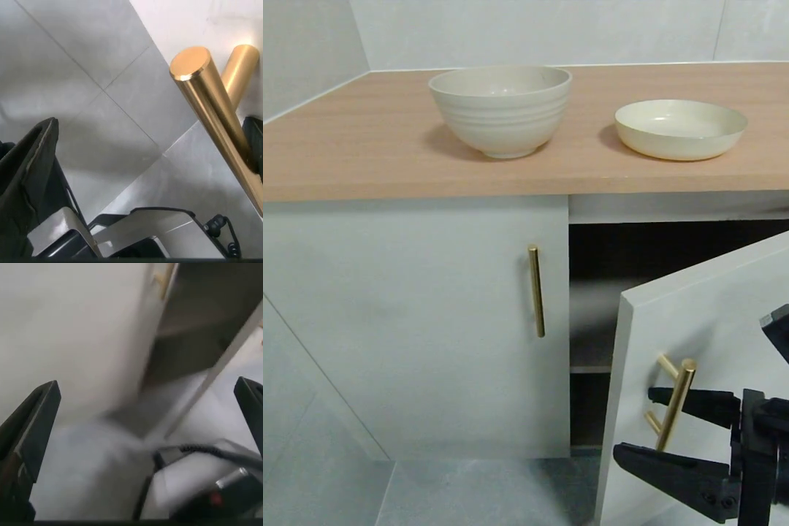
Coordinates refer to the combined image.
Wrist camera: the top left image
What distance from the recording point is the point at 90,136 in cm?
76.2

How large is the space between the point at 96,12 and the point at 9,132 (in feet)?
1.28

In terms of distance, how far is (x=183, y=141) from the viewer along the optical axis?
0.92m

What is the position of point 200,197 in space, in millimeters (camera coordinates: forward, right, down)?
(786, 228, 215)

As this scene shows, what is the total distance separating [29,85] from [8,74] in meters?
0.05

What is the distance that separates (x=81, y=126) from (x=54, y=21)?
29.9 cm

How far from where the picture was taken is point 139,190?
936mm

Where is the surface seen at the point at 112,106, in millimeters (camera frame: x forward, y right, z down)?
(726, -58, -76)

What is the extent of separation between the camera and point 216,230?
1.685ft

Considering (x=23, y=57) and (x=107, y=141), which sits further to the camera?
(x=107, y=141)

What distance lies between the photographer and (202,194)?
0.79 metres

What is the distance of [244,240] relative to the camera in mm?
656

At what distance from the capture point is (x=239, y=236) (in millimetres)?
671

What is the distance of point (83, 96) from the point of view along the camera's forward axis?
67.5 centimetres

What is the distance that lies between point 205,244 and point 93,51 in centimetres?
51.6

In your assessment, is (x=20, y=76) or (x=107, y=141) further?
(x=107, y=141)
